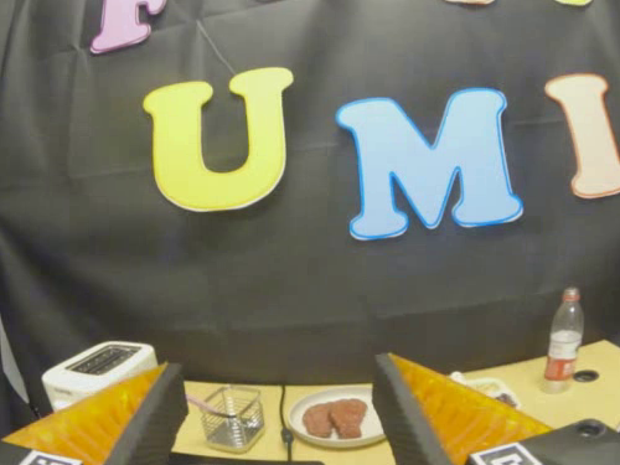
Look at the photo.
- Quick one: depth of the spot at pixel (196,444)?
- 61.2 centimetres.
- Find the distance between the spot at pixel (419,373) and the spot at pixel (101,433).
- 11.3 centimetres.
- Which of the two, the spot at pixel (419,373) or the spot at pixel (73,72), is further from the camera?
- The spot at pixel (73,72).
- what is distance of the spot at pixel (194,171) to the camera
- 85.1 centimetres.
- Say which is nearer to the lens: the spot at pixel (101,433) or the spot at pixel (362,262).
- The spot at pixel (101,433).
